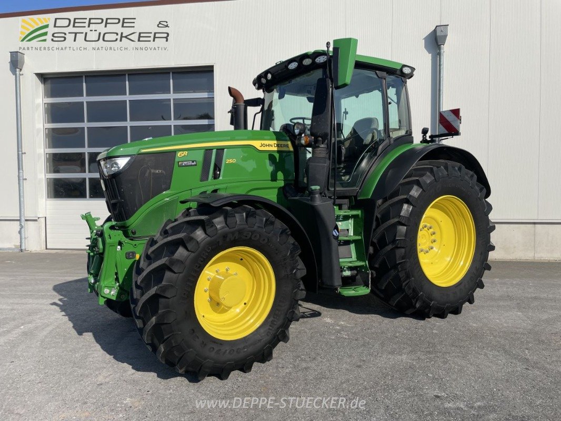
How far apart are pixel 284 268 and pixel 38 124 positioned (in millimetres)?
8271

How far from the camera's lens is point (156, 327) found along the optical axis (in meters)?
2.72

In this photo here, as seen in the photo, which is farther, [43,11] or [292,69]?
[43,11]

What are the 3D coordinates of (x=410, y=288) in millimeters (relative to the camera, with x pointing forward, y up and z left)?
(3859, -709, -1182)

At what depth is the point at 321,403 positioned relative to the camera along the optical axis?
8.55 ft

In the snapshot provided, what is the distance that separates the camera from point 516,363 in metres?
3.12

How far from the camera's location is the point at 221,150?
368cm

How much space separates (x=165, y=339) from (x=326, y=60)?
2.62m

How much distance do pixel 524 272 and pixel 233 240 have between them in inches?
222

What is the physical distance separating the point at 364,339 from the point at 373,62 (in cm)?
263

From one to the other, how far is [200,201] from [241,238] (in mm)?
406

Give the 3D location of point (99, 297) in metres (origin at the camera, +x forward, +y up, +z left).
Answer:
(3.23, -0.66, 1.37)

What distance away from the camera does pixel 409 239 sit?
3.84 metres

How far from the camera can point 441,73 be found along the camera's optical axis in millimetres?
7781

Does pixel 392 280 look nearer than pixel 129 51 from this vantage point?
Yes

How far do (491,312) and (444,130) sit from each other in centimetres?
396

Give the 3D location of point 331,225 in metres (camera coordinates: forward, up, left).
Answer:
(3.54, -0.12, -0.43)

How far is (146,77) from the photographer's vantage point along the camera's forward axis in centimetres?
901

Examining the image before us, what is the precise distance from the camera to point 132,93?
908 cm

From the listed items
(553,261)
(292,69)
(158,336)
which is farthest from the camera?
(553,261)

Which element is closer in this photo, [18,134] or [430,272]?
[430,272]

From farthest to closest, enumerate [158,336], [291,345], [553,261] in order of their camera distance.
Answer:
[553,261] → [291,345] → [158,336]

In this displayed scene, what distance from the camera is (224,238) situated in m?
2.93
